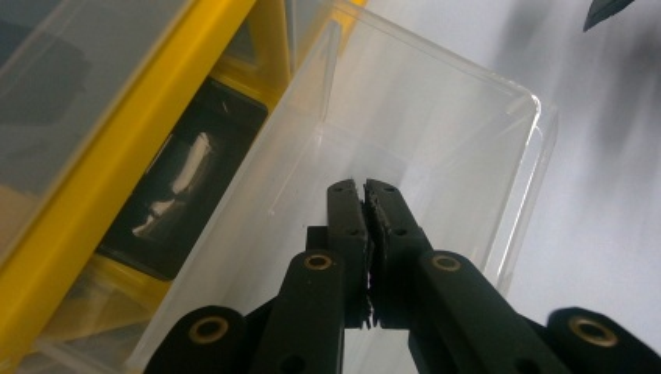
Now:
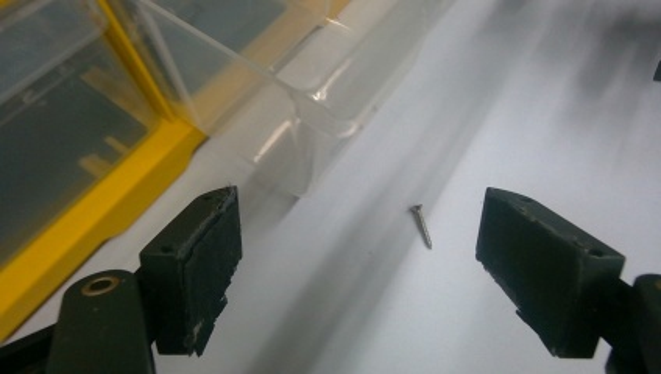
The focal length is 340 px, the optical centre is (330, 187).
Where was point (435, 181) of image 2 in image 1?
hidden
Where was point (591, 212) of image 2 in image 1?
[621, 299]
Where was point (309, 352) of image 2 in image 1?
out of view
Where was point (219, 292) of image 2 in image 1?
on the gripper
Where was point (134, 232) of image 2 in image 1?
out of view
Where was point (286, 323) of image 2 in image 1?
out of view
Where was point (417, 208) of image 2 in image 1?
hidden
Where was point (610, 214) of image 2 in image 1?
[639, 297]
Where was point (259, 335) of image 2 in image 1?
out of view
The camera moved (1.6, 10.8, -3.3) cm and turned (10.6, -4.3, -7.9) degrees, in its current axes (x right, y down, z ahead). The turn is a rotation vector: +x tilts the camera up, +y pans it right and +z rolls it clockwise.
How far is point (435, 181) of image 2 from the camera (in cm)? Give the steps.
In image 1: hidden, so can't triangulate
Depth: about 20.3 cm
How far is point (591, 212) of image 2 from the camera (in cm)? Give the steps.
In image 1: (621, 299)
Lens distortion: small
Without the rotation = (621, 299) rotated by (-10.6, 4.3, 7.9) degrees = (675, 436)
Shift in y = 436 - 212 = 224 px
Pixels from centre = 436 - 187 = 249 px
Depth = (focal length * move down - pixels from centre * move ahead) / shift = (340 * 10.8 - 249 * (-3.3)) / 224 = (3672 - (-821.7)) / 224 = 4493.7 / 224 = 20.1 cm
